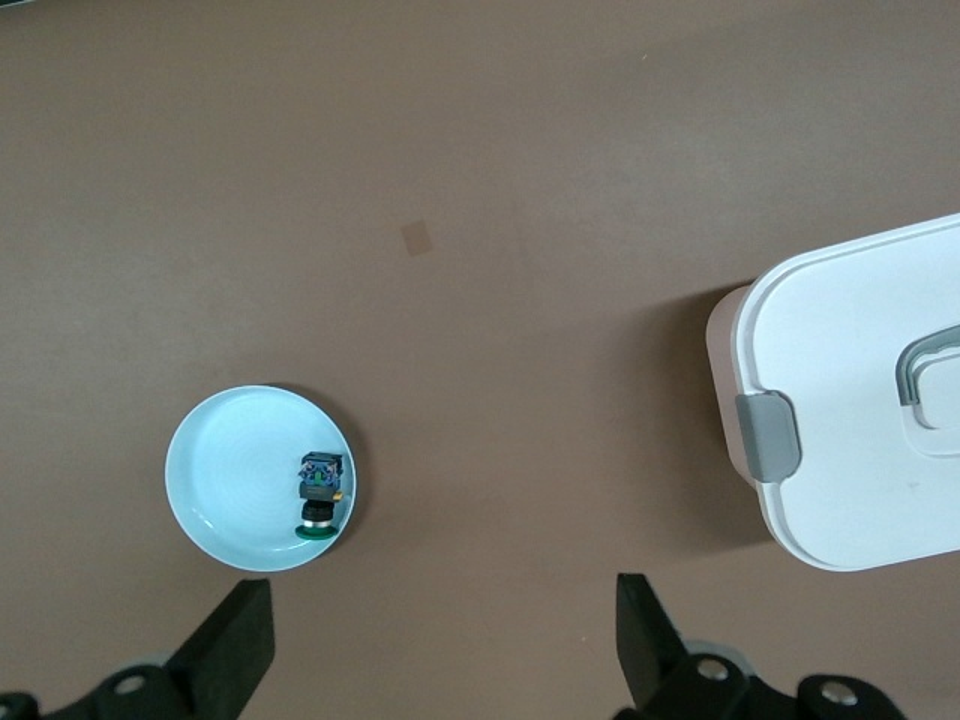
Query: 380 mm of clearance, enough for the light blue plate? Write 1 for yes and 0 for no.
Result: 1
